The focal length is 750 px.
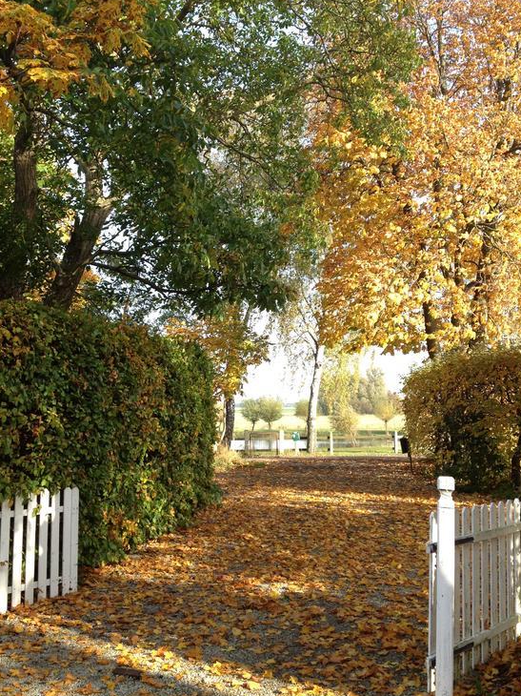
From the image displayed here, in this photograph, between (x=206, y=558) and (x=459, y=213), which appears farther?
(x=459, y=213)

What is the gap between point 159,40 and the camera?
9680 millimetres

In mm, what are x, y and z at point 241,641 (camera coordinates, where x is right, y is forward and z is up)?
(-152, 5975, -2330)

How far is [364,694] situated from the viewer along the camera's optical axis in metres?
4.76

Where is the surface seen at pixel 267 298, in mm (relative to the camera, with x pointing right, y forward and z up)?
(113, 12744, 837)

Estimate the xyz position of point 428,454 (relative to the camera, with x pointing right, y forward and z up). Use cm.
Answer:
(392, 1750, -248)

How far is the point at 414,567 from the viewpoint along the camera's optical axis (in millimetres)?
8520

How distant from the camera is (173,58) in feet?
32.9

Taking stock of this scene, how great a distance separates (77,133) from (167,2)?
8.21 ft

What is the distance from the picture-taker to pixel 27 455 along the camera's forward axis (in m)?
7.16

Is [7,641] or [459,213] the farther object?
[459,213]

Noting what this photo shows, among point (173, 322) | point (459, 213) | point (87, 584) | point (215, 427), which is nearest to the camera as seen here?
point (87, 584)

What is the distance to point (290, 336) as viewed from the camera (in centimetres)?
3581

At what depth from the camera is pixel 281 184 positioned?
15568 mm

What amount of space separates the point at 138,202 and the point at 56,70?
14.9 feet

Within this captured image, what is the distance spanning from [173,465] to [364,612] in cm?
451

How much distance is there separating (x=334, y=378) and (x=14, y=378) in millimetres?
34047

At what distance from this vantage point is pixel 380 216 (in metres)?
19.0

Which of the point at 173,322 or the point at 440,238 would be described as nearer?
the point at 440,238

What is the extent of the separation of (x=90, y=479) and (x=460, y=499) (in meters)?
8.13

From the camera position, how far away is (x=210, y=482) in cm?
1258

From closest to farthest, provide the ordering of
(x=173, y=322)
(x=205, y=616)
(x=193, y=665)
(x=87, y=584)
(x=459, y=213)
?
(x=193, y=665), (x=205, y=616), (x=87, y=584), (x=459, y=213), (x=173, y=322)

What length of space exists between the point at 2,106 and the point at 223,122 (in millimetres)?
9265
